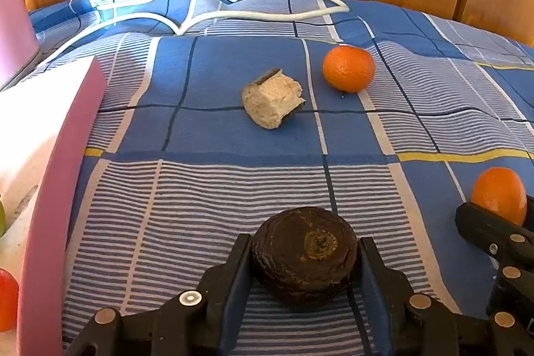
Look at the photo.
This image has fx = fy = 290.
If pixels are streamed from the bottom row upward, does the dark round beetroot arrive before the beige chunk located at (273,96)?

Yes.

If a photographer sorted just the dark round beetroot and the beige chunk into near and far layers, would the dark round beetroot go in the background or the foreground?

The foreground.

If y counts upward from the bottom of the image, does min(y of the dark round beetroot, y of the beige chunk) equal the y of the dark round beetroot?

Yes.

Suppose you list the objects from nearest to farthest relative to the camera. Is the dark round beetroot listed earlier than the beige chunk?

Yes.

